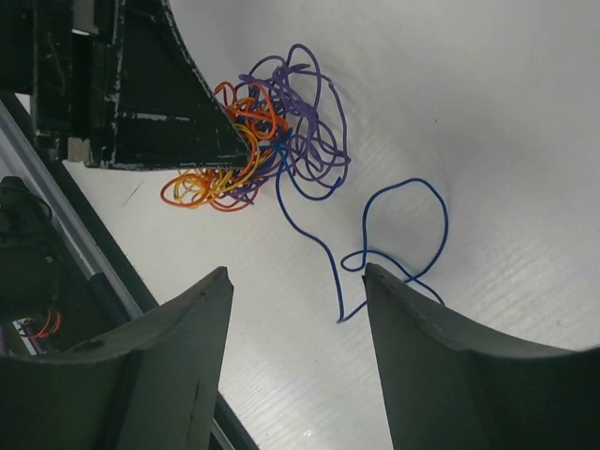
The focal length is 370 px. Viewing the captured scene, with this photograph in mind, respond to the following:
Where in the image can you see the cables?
(291, 131)

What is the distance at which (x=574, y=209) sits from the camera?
0.18 meters

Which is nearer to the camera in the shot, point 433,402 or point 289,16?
point 433,402

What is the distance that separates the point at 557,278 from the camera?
18.8 cm

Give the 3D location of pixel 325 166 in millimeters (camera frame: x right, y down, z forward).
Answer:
(16, -40, 232)

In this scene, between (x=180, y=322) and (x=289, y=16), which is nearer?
(x=180, y=322)

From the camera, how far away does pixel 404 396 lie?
0.10 metres

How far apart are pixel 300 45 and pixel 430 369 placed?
0.22 meters

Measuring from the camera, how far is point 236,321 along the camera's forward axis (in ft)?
0.87

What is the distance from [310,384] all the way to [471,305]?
11.6cm

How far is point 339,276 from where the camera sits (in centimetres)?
23.3

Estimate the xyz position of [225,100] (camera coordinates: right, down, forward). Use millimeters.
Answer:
(-48, -81, 229)

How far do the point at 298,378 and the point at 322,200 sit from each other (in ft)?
0.40

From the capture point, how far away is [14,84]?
12.9 centimetres

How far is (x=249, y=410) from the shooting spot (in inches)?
10.43

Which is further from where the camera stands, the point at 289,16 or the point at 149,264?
the point at 149,264

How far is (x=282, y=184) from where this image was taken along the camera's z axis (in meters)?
0.24

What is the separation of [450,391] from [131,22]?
16.2 cm

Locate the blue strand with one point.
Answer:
[410,182]
